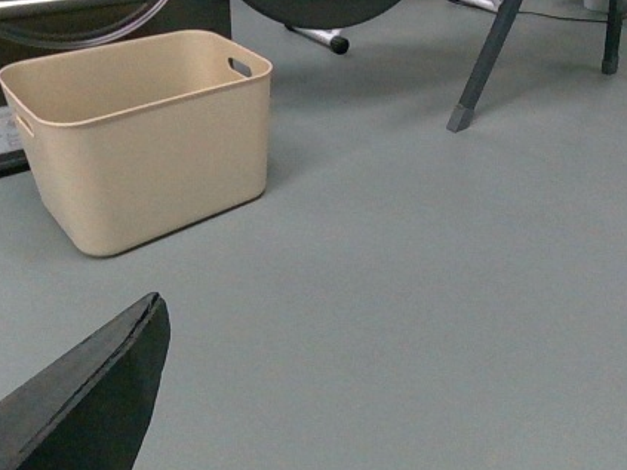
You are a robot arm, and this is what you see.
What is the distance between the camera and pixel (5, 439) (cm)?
6.9 centimeters
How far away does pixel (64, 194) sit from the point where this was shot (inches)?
34.7 inches
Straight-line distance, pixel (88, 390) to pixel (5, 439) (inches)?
0.4 inches
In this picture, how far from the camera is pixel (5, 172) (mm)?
1109 millimeters
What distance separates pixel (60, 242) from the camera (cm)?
97.1 centimeters
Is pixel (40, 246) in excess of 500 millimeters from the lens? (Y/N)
Y
